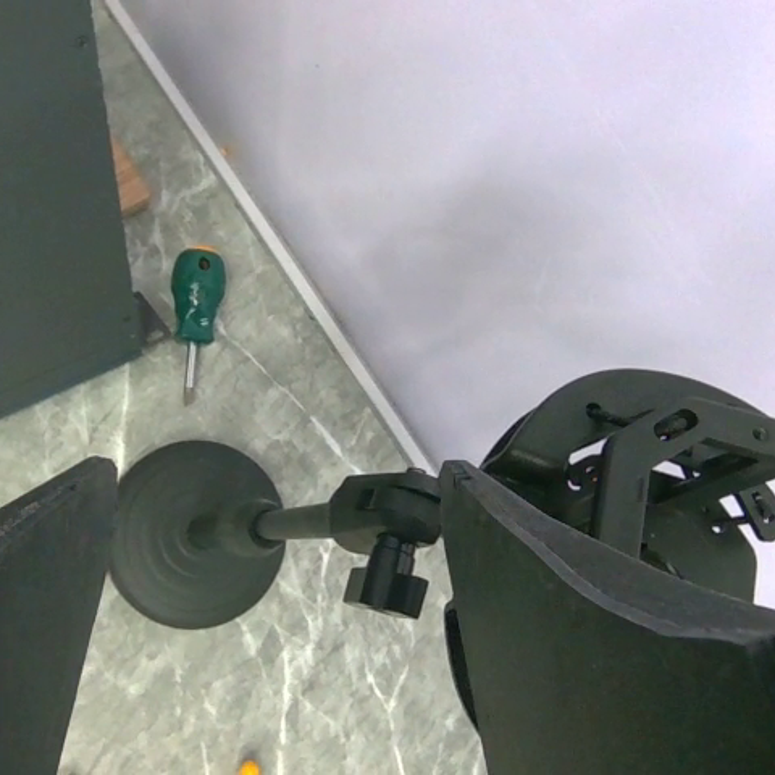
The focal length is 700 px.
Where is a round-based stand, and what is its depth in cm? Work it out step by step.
Position in the image: (184, 580)
Edges: (188, 629), (210, 443)
Size in pixels = √((210 − 188)² + (629 − 443)²) = 187 px
True size ≈ 10.8 cm
Depth = focal length × true size ÷ size in pixels = 700 × 10.8 ÷ 187 = 40.4 cm
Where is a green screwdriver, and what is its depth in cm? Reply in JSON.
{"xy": [199, 267], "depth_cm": 42.7}
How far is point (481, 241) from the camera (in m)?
0.378
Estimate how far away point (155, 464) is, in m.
0.412
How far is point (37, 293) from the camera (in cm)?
33.8
